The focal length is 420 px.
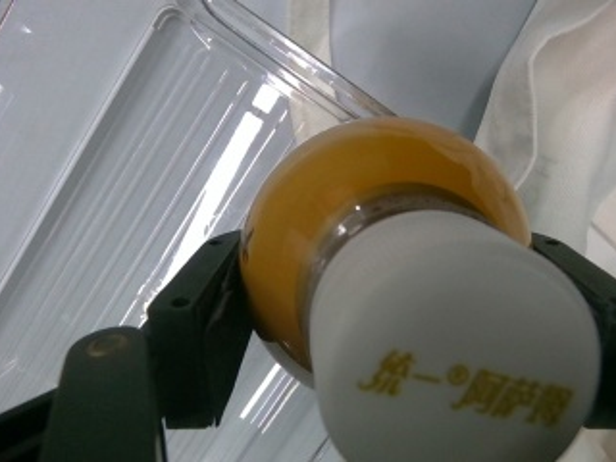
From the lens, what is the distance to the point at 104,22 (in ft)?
0.643

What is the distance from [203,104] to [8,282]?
0.132 m

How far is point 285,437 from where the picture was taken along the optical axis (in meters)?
0.235

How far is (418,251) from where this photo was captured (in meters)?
0.049

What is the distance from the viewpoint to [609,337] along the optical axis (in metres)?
0.068

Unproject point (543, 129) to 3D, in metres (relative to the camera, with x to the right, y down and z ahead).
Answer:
(0.084, -0.036, 0.143)

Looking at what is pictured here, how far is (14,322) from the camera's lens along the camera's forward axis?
221 mm

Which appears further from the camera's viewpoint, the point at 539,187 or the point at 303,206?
the point at 539,187

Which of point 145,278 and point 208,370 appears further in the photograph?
point 145,278

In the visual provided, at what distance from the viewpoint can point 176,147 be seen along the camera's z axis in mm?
205

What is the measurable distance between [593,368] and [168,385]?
0.065m

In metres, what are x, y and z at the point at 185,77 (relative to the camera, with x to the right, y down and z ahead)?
(-0.057, -0.072, 0.200)

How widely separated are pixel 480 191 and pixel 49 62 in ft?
0.674

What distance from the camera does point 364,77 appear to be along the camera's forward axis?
0.656 ft

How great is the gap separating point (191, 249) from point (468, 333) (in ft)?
0.593

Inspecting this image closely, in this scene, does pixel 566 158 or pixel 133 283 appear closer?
pixel 566 158

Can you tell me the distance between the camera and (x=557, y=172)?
0.138 meters

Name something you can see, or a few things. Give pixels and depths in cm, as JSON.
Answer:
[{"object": "white cap", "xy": [453, 337], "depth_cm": 5.0}]
